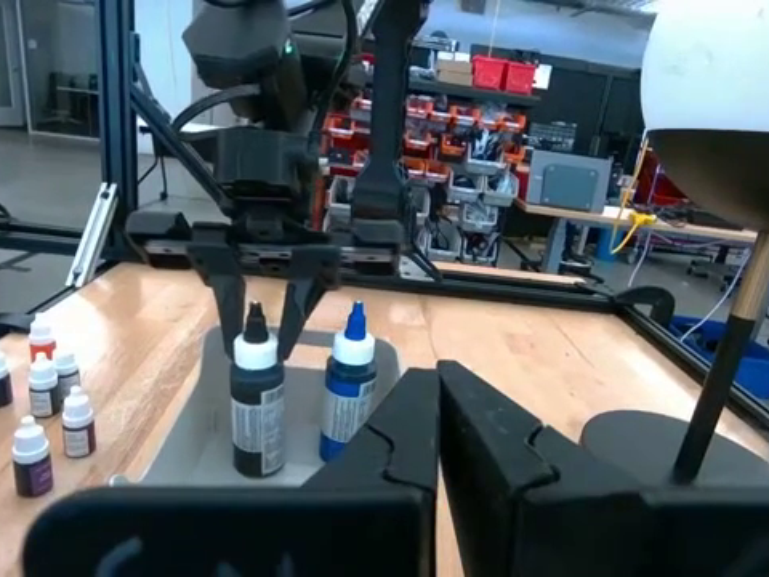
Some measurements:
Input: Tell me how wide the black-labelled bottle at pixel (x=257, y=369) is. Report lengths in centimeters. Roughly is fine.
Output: approximately 3 cm
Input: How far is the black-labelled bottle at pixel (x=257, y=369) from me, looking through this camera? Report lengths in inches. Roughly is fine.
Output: approximately 13 in
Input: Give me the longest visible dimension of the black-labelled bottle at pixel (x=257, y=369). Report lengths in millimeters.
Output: approximately 114 mm
